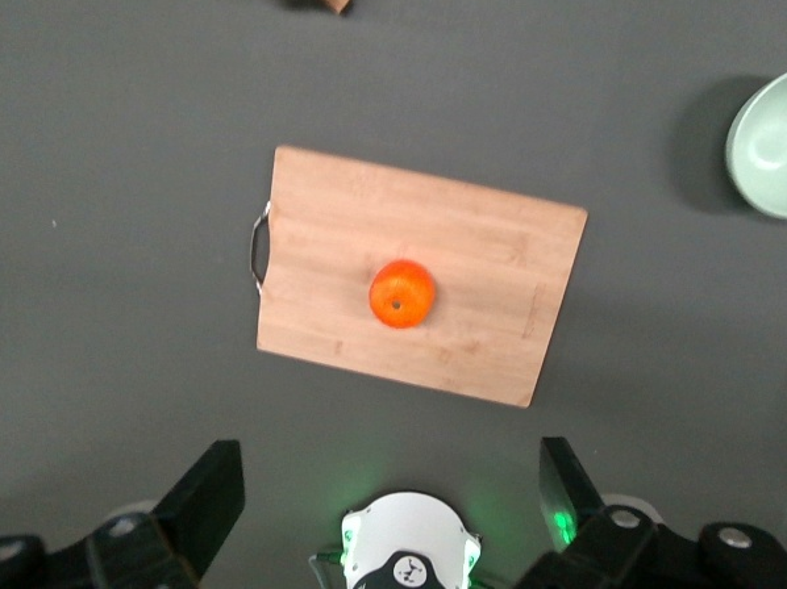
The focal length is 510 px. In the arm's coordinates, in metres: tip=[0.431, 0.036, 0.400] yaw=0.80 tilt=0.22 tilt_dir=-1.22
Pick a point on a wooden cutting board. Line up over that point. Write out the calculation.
Wooden cutting board: at (498, 250)
Where the gripper would land: (450, 233)
Offset right in the picture ≈ 0.051 m
Offset up in the picture ≈ -0.018 m
Picture right, in the arm's axes = (cos(yaw), sin(yaw)) = (cos(0.80), sin(0.80)) = (0.697, 0.717)
Picture up, in the arm's axes = (-sin(yaw), cos(yaw)) = (-0.717, 0.697)
Move = offset right · picture right + offset up · picture up = 0.051 · (0.697, 0.717) + (-0.018) · (-0.717, 0.697) = (0.048, 0.024) m
New position = tip + move = (0.431, 0.036) + (0.048, 0.024) = (0.479, 0.060) m
Distance to move = √(0.048² + 0.024²) = 0.054 m
Lined up before the move (within 0.02 m)? 0.054 ≥ 0.02, so no
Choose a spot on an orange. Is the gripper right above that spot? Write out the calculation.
Orange: at (402, 293)
Where the gripper would land: (450, 233)
Offset right in the picture ≈ -0.045 m
Offset up in the picture ≈ -0.050 m
Picture right, in the arm's axes = (cos(yaw), sin(yaw)) = (cos(0.80), sin(0.80)) = (0.697, 0.717)
Picture up, in the arm's axes = (-sin(yaw), cos(yaw)) = (-0.717, 0.697)
Move = offset right · picture right + offset up · picture up = -0.045 · (0.697, 0.717) + (-0.050) · (-0.717, 0.697) = (0.004, -0.067) m
New position = tip + move = (0.431, 0.036) + (0.004, -0.067) = (0.435, -0.031) m
Distance to move = √(0.004² + (-0.067)²) = 0.067 m
Lined up (within 0.02 m)? 0.067 ≥ 0.02, so no
